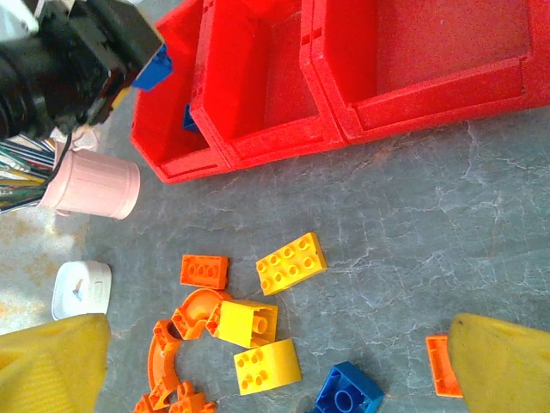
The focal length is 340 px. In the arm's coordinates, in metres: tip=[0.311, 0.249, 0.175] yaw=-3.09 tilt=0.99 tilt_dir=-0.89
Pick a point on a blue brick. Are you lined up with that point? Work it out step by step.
Blue brick: pixel (348, 391)
Spot straight below the gripper: (447, 315)
Gap right in the image ≈ -0.060 m
Gap up in the image ≈ -0.047 m
Image right, in the arm's axes = (cos(yaw), sin(yaw)) = (cos(-3.09), sin(-3.09)) = (-0.999, -0.052)
Image up, in the arm's axes = (-sin(yaw), cos(yaw)) = (0.052, -0.999)
Move = gap right × image right + gap up × image up = -0.060 × (-0.999, -0.052) + (-0.047) × (0.052, -0.999) = (0.057, 0.050) m
Target = tip + move = (0.311, 0.249) + (0.057, 0.050) = (0.368, 0.299) m
Length of the move = √(0.057² + 0.050²) = 0.076 m
Lined up (within 0.02 m)? 0.076 ≥ 0.02, so no
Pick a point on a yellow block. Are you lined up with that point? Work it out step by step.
Yellow block: pixel (266, 367)
Spot straight below the gripper: (447, 315)
Gap right in the image ≈ -0.132 m
Gap up in the image ≈ -0.041 m
Image right, in the arm's axes = (cos(yaw), sin(yaw)) = (cos(-3.09), sin(-3.09)) = (-0.999, -0.052)
Image up, in the arm's axes = (-sin(yaw), cos(yaw)) = (0.052, -0.999)
Move = gap right × image right + gap up × image up = -0.132 × (-0.999, -0.052) + (-0.041) × (0.052, -0.999) = (0.130, 0.048) m
Target = tip + move = (0.311, 0.249) + (0.130, 0.048) = (0.441, 0.297) m
Length of the move = √(0.130² + 0.048²) = 0.139 m
Lined up (within 0.02 m)? 0.139 ≥ 0.02, so no
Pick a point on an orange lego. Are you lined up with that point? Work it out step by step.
Orange lego: pixel (204, 271)
Spot straight below the gripper: (447, 315)
Gap right in the image ≈ -0.222 m
Gap up in the image ≈ 0.040 m
Image right, in the arm's axes = (cos(yaw), sin(yaw)) = (cos(-3.09), sin(-3.09)) = (-0.999, -0.052)
Image up, in the arm's axes = (-sin(yaw), cos(yaw)) = (0.052, -0.999)
Move = gap right × image right + gap up × image up = -0.222 × (-0.999, -0.052) + 0.040 × (0.052, -0.999) = (0.224, -0.028) m
Target = tip + move = (0.311, 0.249) + (0.224, -0.028) = (0.535, 0.221) m
Length of the move = √(0.224² + (-0.028)²) = 0.226 m
Lined up (within 0.02 m)? 0.226 ≥ 0.02, so no
